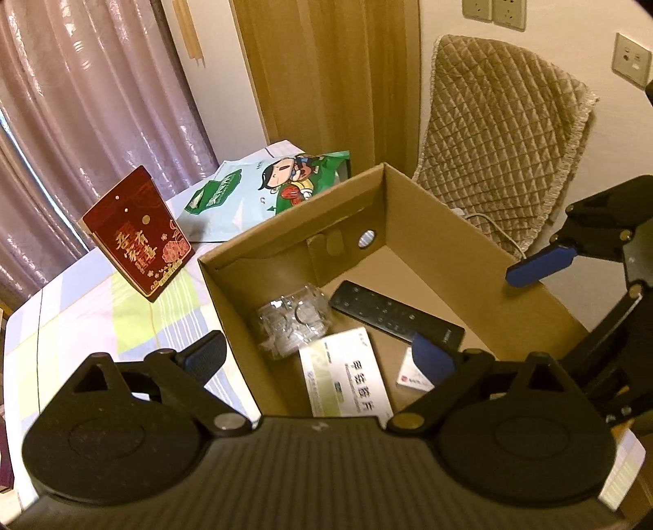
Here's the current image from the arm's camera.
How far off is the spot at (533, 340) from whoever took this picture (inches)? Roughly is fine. Roughly 8 inches.
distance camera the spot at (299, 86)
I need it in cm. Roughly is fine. Roughly 57 centimeters from the viewpoint.
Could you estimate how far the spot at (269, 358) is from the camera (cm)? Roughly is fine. 32 centimeters from the camera.
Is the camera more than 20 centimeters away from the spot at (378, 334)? Yes
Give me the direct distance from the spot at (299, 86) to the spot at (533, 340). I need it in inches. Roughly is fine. Around 24 inches, point to point.
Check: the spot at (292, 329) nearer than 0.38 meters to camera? Yes
